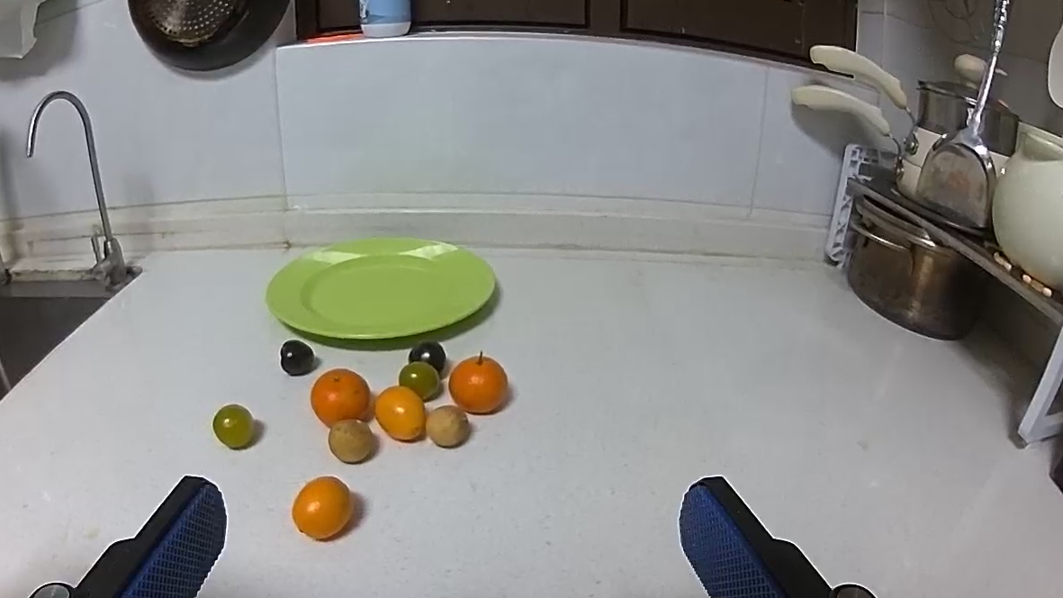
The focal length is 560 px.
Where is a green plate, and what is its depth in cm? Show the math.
Position in the image: (391, 286)
Edge pixels: (267, 289), (494, 289)
Size in the image = 494 - 267 = 227 px
Real size: about 21.3 cm
Depth = focal length * real size / size in the image = 560 * 21.3 / 227 = 52.5 cm
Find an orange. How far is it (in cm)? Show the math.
Position in the image: (337, 396)
Edge pixels: (310, 397), (369, 397)
Size in the image = 369 - 310 = 59 px
Real size: about 3.8 cm
Depth = focal length * real size / size in the image = 560 * 3.8 / 59 = 36.1 cm
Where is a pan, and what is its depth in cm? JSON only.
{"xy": [211, 2], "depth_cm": 49.0}
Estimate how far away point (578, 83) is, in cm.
55.7
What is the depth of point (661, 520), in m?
0.28
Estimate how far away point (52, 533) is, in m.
0.25
